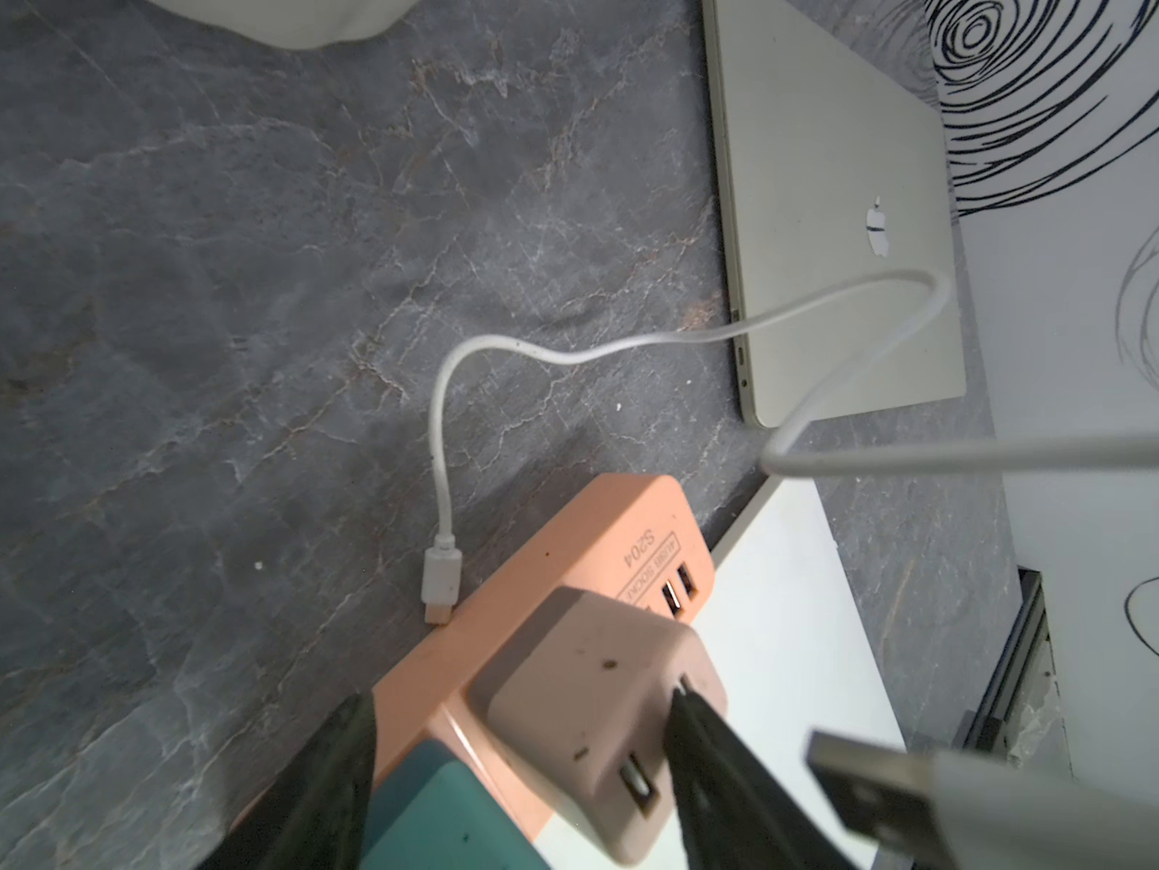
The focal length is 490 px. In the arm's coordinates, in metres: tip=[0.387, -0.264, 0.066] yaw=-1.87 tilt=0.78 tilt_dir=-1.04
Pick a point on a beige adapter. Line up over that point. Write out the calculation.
Beige adapter: pixel (579, 716)
Where the gripper would land: (405, 634)
Offset right in the picture: about 0.012 m
Offset up in the picture: about -0.001 m
Picture right, in the arm's axes = (cos(yaw), sin(yaw)) = (cos(-1.87), sin(-1.87)) = (-0.295, -0.956)
Picture up, in the arm's axes = (-sin(yaw), cos(yaw)) = (0.956, -0.295)
Move = offset right * picture right + offset up * picture up = 0.012 * (-0.295, -0.956) + (-0.001) * (0.956, -0.295) = (-0.004, -0.011) m
Target = tip + move = (0.387, -0.264) + (-0.004, -0.011) = (0.383, -0.275) m
Length of the move = sqrt((-0.004)^2 + (-0.011)^2) = 0.012 m
Lined up before moving (within 0.02 m)? 0.012 < 0.02, so yes
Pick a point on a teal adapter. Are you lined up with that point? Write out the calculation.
Teal adapter: pixel (437, 814)
Where the gripper would land: (405, 634)
Offset right in the picture: about -0.012 m (as if seen from straight overhead; perspective puts the point's pixel right of the landing spot)
Offset up in the picture: about -0.018 m
Picture right, in the arm's axes = (cos(yaw), sin(yaw)) = (cos(-1.87), sin(-1.87)) = (-0.295, -0.956)
Picture up, in the arm's axes = (-sin(yaw), cos(yaw)) = (0.956, -0.295)
Move = offset right * picture right + offset up * picture up = -0.012 * (-0.295, -0.956) + (-0.018) * (0.956, -0.295) = (-0.014, 0.017) m
Target = tip + move = (0.387, -0.264) + (-0.014, 0.017) = (0.373, -0.247) m
Length of the move = sqrt((-0.014)^2 + 0.017^2) = 0.022 m
Lined up (within 0.02 m)? 0.022 >= 0.02, so no
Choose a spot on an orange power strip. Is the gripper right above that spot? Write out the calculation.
Orange power strip: pixel (610, 526)
Where the gripper would land: (405, 634)
Offset right in the picture: about 0.056 m
Offset up in the picture: about 0.030 m
Picture right, in the arm's axes = (cos(yaw), sin(yaw)) = (cos(-1.87), sin(-1.87)) = (-0.295, -0.956)
Picture up, in the arm's axes = (-sin(yaw), cos(yaw)) = (0.956, -0.295)
Move = offset right * picture right + offset up * picture up = 0.056 * (-0.295, -0.956) + 0.030 * (0.956, -0.295) = (0.012, -0.062) m
Target = tip + move = (0.387, -0.264) + (0.012, -0.062) = (0.399, -0.326) m
Length of the move = sqrt(0.012^2 + (-0.062)^2) = 0.063 m
Lined up (within 0.02 m)? 0.063 >= 0.02, so no
